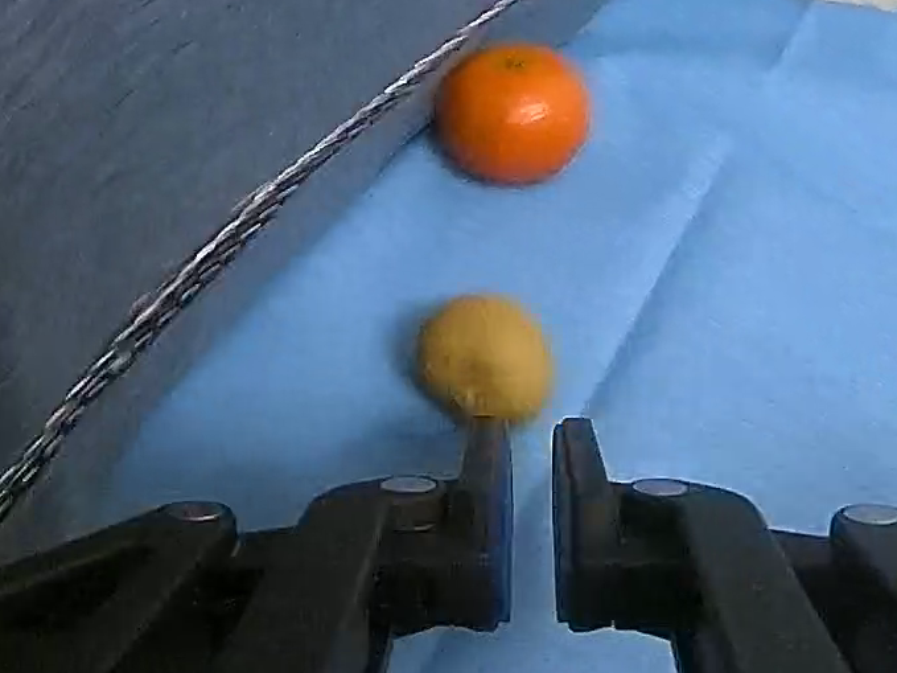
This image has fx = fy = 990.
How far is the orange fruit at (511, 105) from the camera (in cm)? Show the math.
Physical size ≈ 3.7 cm
Edges: (511, 44), (511, 184)
Apparent size = 184 − 44 = 140 px
Depth = focal length × physical size ÷ apparent size = 990 × 3.7 ÷ 140 = 26.2 cm
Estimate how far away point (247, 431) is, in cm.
19.0
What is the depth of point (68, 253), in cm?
11.3
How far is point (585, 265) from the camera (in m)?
0.250
